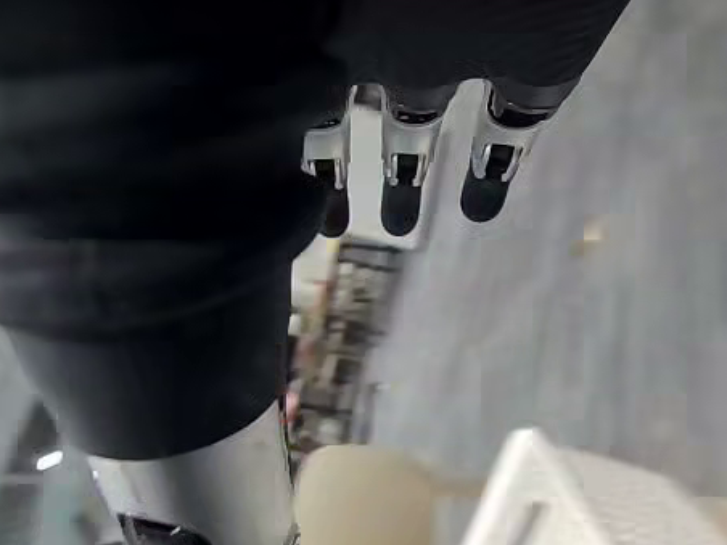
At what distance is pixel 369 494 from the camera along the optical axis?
2.044 feet

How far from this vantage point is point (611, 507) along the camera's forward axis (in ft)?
1.181

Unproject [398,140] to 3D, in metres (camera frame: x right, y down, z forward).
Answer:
(0.010, -0.038, 0.150)

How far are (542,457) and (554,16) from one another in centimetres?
44.0

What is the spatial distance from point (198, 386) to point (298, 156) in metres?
0.027

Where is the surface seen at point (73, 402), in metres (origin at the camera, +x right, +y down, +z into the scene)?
(-0.030, 0.014, 0.049)

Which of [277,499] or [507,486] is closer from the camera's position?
[277,499]

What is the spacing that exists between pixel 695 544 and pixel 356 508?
0.407 meters

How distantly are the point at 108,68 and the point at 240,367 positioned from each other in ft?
0.098

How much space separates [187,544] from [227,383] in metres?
0.023

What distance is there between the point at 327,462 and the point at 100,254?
0.696 metres

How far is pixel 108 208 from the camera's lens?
4.5 cm

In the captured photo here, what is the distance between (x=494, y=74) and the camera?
0.081 meters

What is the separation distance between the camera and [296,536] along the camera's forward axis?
0.069m

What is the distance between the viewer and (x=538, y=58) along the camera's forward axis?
0.079 meters

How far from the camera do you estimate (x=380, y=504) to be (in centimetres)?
61.3

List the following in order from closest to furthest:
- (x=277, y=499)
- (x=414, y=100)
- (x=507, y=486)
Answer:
(x=277, y=499) → (x=414, y=100) → (x=507, y=486)

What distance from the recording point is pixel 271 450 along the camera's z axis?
0.059 m

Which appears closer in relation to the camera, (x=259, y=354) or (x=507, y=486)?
(x=259, y=354)

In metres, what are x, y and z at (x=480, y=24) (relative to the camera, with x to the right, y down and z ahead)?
(0.015, -0.031, 0.066)

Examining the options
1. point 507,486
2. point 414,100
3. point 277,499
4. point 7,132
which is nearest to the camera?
point 7,132

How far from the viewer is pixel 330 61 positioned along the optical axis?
53 mm

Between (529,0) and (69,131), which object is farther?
(529,0)
